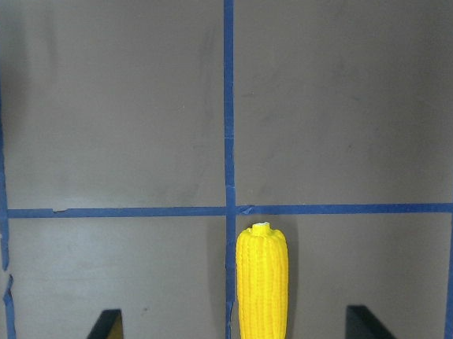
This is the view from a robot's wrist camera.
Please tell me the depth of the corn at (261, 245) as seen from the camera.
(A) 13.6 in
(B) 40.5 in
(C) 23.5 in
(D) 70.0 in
(A) 13.6 in
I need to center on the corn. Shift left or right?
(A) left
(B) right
(B) right
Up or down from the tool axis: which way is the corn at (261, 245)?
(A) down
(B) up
(A) down
